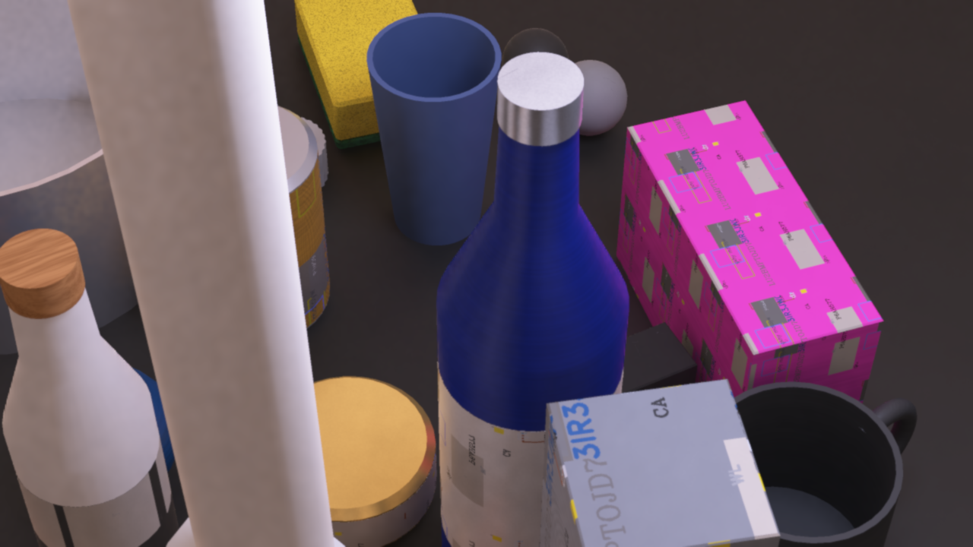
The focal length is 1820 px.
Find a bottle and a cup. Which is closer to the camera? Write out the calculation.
Bottle: at (523, 314), depth ≈ 68.1 cm
Cup: at (435, 130), depth ≈ 91.5 cm
Comparison: 68.1 < 91.5
Closer to the camera: bottle
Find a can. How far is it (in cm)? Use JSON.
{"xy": [374, 459], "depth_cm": 85.1}
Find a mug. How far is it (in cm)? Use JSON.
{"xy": [827, 461], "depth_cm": 85.3}
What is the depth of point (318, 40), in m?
1.050
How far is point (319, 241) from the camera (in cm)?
91.8
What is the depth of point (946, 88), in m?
1.078
